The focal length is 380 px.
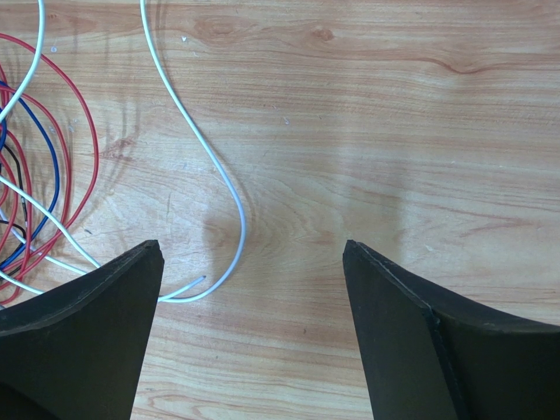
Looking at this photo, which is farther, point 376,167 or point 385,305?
point 376,167

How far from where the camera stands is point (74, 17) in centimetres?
17.7

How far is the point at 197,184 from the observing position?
0.178m

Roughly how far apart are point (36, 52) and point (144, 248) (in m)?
0.094

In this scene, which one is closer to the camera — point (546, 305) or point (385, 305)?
point (385, 305)

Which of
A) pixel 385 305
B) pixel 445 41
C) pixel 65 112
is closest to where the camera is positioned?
pixel 385 305

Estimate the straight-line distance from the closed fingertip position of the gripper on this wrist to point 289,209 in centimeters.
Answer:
3.5

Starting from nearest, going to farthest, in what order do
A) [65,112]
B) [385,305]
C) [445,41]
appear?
1. [385,305]
2. [445,41]
3. [65,112]

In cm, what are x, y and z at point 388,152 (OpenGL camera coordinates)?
(4.7, 2.5, -16.8)

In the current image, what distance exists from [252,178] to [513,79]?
0.116m

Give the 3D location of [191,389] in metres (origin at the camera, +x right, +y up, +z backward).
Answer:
(-0.046, -0.092, -0.189)

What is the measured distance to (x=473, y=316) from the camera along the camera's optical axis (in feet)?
0.256

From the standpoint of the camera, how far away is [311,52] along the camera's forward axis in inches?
6.58

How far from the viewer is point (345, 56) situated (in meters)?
0.166

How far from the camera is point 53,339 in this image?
0.068m

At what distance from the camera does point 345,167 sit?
0.559 ft

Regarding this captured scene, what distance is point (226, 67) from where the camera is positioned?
0.172 m

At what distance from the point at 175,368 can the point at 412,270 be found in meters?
0.125

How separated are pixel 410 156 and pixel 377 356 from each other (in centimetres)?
9.1

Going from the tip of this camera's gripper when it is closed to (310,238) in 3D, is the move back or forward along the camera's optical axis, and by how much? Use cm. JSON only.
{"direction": "forward", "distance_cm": 2.6}

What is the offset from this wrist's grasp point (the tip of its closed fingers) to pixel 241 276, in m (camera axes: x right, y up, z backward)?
(-0.007, -0.015, -0.031)

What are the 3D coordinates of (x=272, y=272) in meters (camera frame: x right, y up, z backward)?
(-0.004, -0.029, -0.178)

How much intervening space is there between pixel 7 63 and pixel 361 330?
0.212 m

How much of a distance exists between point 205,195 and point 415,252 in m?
0.099

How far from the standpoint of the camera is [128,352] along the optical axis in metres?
0.108

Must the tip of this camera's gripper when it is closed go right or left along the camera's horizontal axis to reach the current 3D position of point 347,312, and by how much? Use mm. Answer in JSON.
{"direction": "right", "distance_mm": 42}
